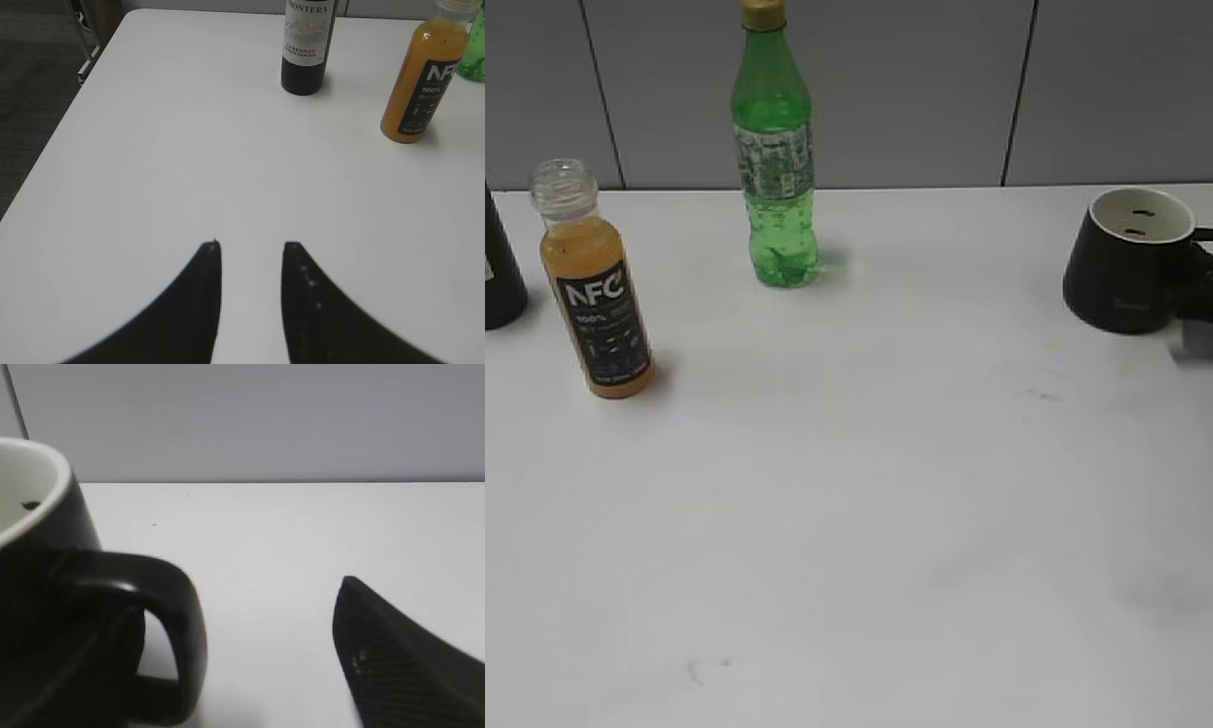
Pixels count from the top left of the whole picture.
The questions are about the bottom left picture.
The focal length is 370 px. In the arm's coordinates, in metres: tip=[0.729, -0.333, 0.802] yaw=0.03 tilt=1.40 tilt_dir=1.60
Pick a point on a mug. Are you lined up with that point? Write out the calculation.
Mug: at (45, 591)
Going straight down, the gripper lands at: (242, 673)
Gap right in the picture ≈ -0.041 m
Gap up in the picture ≈ -0.026 m (as if seen from straight overhead; perspective puts the point's pixel above the landing spot)
Picture right, in the arm's axes = (cos(yaw), sin(yaw)) = (cos(0.03), sin(0.03)) = (1.000, 0.030)
Picture up, in the arm's axes = (-sin(yaw), cos(yaw)) = (-0.030, 1.000)
Move = gap right × picture right + gap up × picture up = -0.041 × (1.000, 0.030) + (-0.026) × (-0.030, 1.000) = (-0.040, -0.027) m
Goal = tip + move = (0.729, -0.333) + (-0.040, -0.027) = (0.689, -0.360) m
Distance to move = √((-0.040)² + (-0.027)²) = 0.048 m
Lined up (within 0.02 m)? 0.048 ≥ 0.02, so no
